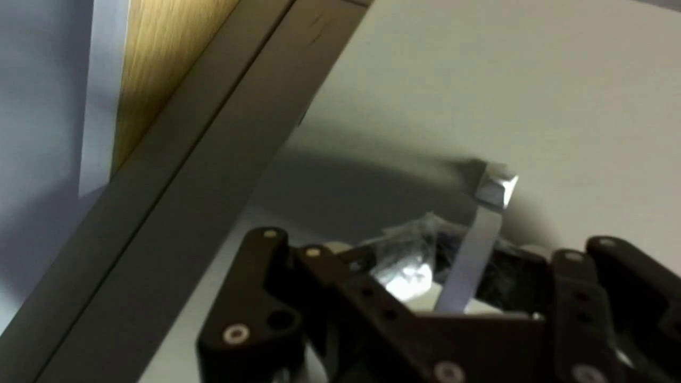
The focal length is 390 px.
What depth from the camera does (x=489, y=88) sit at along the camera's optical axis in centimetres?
25.1

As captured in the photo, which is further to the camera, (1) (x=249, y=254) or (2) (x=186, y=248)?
(2) (x=186, y=248)

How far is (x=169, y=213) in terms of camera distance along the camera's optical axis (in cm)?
24.8

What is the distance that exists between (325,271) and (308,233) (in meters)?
0.131

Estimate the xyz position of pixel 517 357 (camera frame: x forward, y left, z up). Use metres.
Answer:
(0.080, -0.036, -0.034)

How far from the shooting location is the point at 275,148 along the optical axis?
25.4 cm

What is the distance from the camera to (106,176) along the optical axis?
258 millimetres

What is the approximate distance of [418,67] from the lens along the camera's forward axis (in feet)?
0.856

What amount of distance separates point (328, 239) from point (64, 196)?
0.177 meters

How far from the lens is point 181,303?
230mm

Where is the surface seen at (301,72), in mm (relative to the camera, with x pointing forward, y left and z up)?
(268, 28, 83)

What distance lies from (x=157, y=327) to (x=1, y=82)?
6.82 inches

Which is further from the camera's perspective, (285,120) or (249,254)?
(285,120)

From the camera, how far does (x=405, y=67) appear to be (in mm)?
262

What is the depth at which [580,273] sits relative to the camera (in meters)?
0.106

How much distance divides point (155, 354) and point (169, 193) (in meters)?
0.096

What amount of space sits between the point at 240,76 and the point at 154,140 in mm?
73

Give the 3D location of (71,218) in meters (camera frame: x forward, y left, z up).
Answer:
(0.259, 0.180, -0.017)

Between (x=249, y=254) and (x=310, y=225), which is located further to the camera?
(x=310, y=225)

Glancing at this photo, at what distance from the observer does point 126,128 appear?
255 millimetres

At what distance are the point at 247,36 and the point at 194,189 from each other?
0.117 metres
